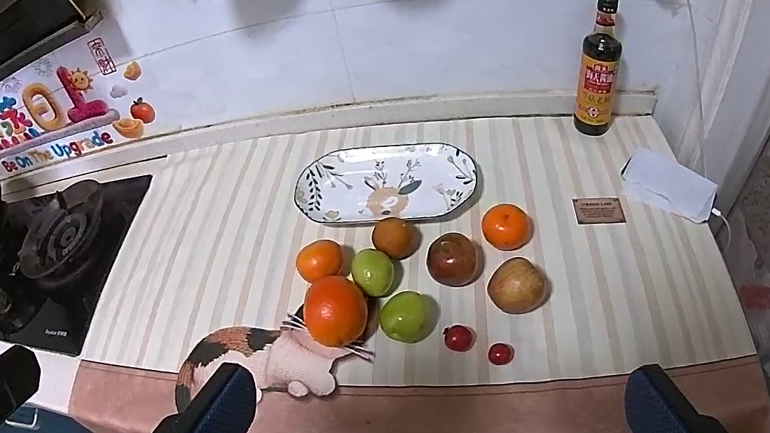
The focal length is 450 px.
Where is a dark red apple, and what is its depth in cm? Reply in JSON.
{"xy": [453, 260], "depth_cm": 54.7}
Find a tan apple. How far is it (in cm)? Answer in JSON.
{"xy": [518, 285], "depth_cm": 51.3}
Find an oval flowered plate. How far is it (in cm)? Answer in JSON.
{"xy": [316, 189], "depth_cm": 69.3}
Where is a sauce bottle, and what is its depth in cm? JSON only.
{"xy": [600, 69], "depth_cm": 63.2}
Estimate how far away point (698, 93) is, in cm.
63.4
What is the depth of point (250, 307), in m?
0.581
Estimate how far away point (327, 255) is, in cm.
56.6
